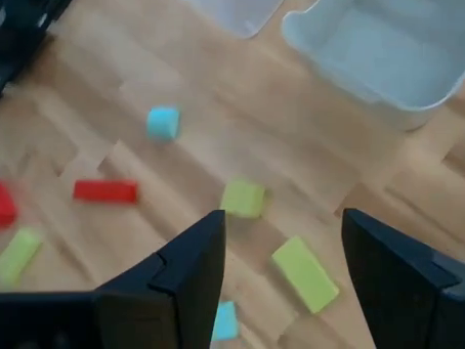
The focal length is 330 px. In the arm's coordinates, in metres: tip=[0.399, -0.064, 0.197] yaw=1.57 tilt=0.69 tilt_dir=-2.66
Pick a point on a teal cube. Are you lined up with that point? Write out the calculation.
Teal cube: at (163, 122)
Spot straight below the gripper: (350, 238)
Offset right in the image ≈ -0.190 m
Offset up in the image ≈ 0.125 m
Image right, in the arm's axes = (cos(yaw), sin(yaw)) = (cos(1.57), sin(1.57)) = (0.001, 1.000)
Image up, in the arm's axes = (-sin(yaw), cos(yaw)) = (-1.000, 0.001)
Move = offset right * image right + offset up * image up = -0.190 * (0.001, 1.000) + 0.125 * (-1.000, 0.001) = (-0.125, -0.190) m
Goal = tip + move = (0.399, -0.064) + (-0.125, -0.190) = (0.274, -0.254) m
Distance to move = sqrt((-0.125)^2 + (-0.190)^2) = 0.227 m
Lined up (within 0.02 m)? 0.227 >= 0.02, so no
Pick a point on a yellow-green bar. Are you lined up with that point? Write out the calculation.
Yellow-green bar: at (303, 274)
Spot straight below the gripper: (350, 238)
Offset right in the image ≈ -0.040 m
Offset up in the image ≈ -0.031 m
Image right, in the arm's axes = (cos(yaw), sin(yaw)) = (cos(1.57), sin(1.57)) = (0.001, 1.000)
Image up, in the arm's axes = (-sin(yaw), cos(yaw)) = (-1.000, 0.001)
Move = offset right * image right + offset up * image up = -0.040 * (0.001, 1.000) + (-0.031) * (-1.000, 0.001) = (0.031, -0.040) m
Goal = tip + move = (0.399, -0.064) + (0.031, -0.040) = (0.430, -0.104) m
Distance to move = sqrt(0.031^2 + (-0.040)^2) = 0.051 m
Lined up (within 0.02 m)? 0.051 >= 0.02, so no
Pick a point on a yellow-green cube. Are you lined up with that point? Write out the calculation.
Yellow-green cube: at (243, 198)
Spot straight below the gripper: (350, 238)
Offset right in the image ≈ -0.090 m
Offset up in the image ≈ 0.035 m
Image right, in the arm's axes = (cos(yaw), sin(yaw)) = (cos(1.57), sin(1.57)) = (0.001, 1.000)
Image up, in the arm's axes = (-sin(yaw), cos(yaw)) = (-1.000, 0.001)
Move = offset right * image right + offset up * image up = -0.090 * (0.001, 1.000) + 0.035 * (-1.000, 0.001) = (-0.035, -0.090) m
Goal = tip + move = (0.399, -0.064) + (-0.035, -0.090) = (0.364, -0.154) m
Distance to move = sqrt((-0.035)^2 + (-0.090)^2) = 0.097 m
Lined up (within 0.02 m)? 0.097 >= 0.02, so no
